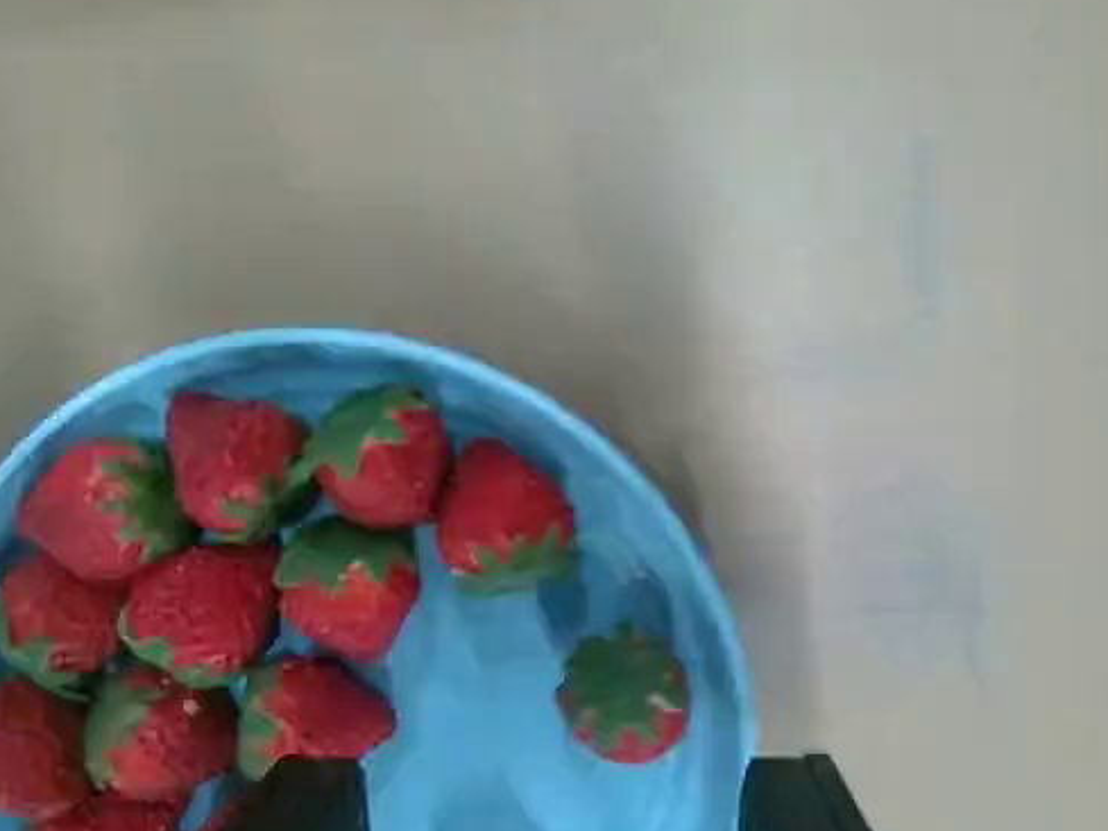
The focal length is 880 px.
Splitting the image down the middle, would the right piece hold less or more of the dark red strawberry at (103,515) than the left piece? less
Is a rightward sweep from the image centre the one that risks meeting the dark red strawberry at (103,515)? no
